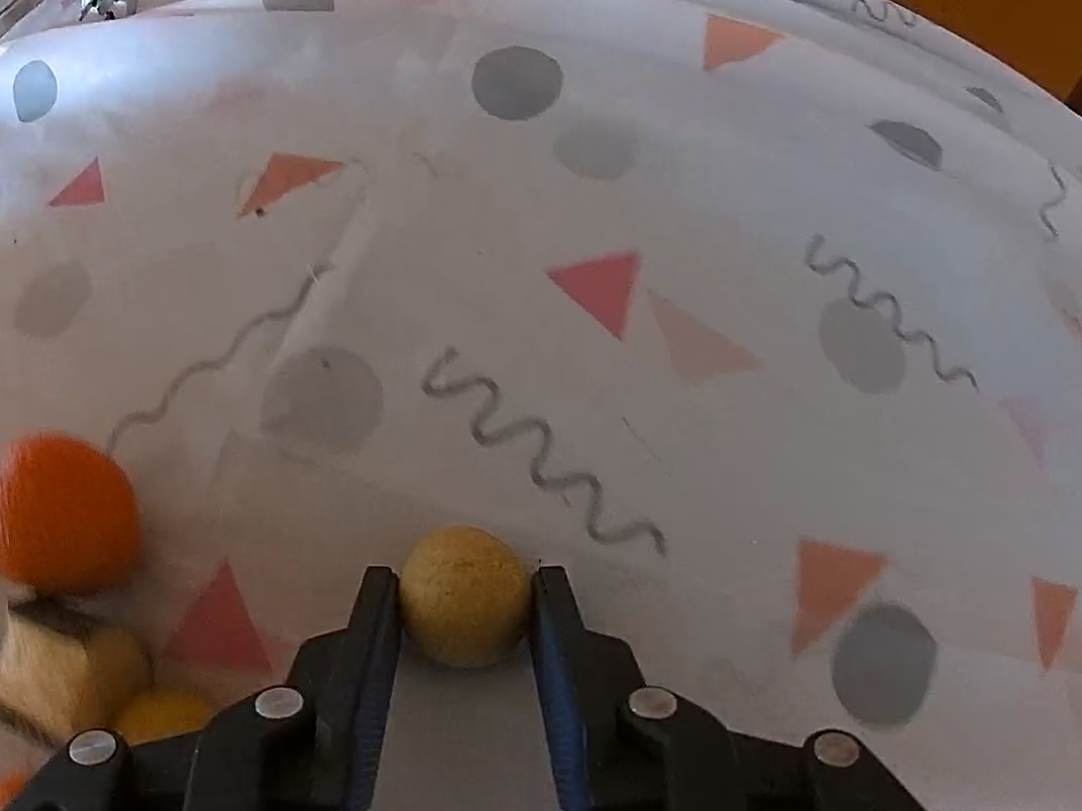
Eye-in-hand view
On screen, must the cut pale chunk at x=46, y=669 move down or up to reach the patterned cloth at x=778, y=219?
up

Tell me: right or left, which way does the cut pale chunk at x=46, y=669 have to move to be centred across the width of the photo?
right

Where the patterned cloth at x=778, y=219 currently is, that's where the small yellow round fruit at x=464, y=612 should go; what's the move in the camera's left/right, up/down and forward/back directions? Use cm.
right: 9.5 centimeters, up: 9.4 centimeters, forward: 5.9 centimeters

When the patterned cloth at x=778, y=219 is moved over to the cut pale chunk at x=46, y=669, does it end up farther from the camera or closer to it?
closer

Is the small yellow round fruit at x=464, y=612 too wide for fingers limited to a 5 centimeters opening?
no

